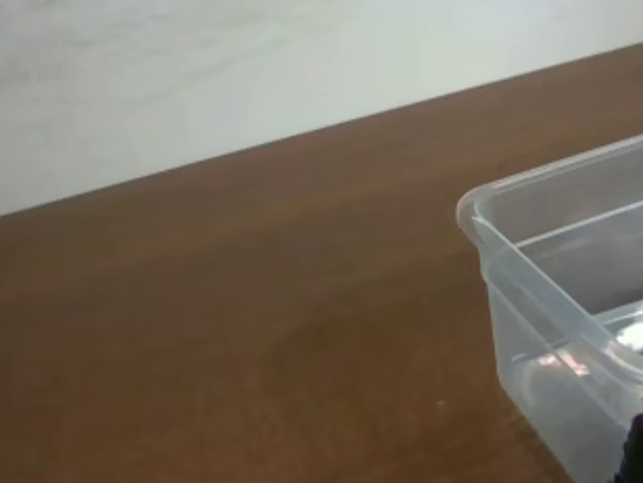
<question>which is deeper the point at x=9, y=306 or the point at x=449, y=101</question>
<answer>the point at x=449, y=101</answer>
<question>which is deeper the point at x=312, y=398 or the point at x=456, y=32</question>
<answer>the point at x=456, y=32</answer>
<question>which is deeper the point at x=575, y=373 or the point at x=195, y=55</question>
<answer>the point at x=195, y=55</answer>
<question>What depth does the camera see the point at x=138, y=3 at?</question>
<answer>550 millimetres</answer>
<question>How far does the point at x=9, y=306 sit from the point at x=456, y=32?</question>
<answer>451 millimetres</answer>
<question>If you stretched a string from the point at x=312, y=398 straight to the point at x=138, y=3, how long would it be?</question>
<answer>373 millimetres</answer>
<question>What is the direct line distance between the point at x=449, y=101 and the point at x=575, y=373?</question>
<answer>443 millimetres</answer>
